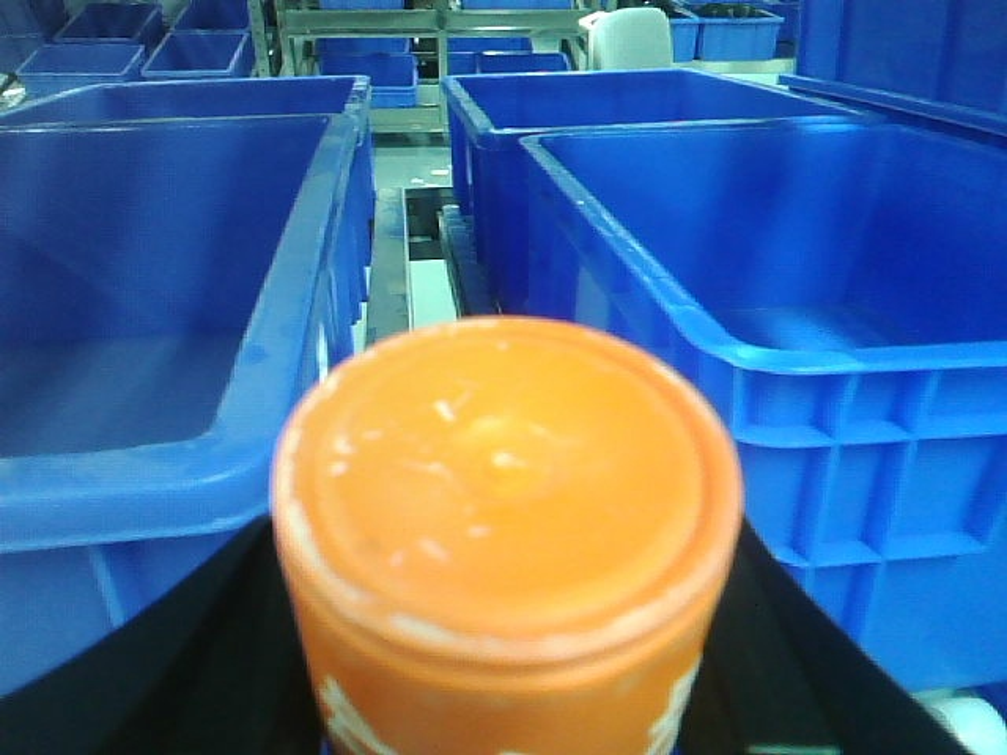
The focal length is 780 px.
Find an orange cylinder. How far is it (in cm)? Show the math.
Location: (504, 486)
Endpoints: (276, 535), (738, 535)
Span in pixels = 738 − 276 = 462 px
Actual span ≈ 4.6 cm
Distance from the camera = focal length × actual span / span in pixels = 780 × 4.6 / 462 = 7.8 cm
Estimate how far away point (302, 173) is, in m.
0.570
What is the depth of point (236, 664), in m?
0.085
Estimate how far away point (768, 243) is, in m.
0.644
